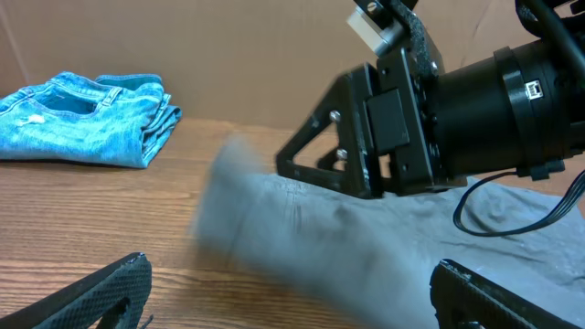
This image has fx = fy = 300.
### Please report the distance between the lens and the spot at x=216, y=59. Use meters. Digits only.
0.540

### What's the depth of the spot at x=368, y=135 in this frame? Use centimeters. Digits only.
13.5

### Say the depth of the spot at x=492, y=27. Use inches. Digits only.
21.3

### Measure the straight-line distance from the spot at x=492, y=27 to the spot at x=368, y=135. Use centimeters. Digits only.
57.6

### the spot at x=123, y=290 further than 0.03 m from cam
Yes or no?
yes

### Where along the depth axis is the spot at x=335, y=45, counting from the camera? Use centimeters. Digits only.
53.9

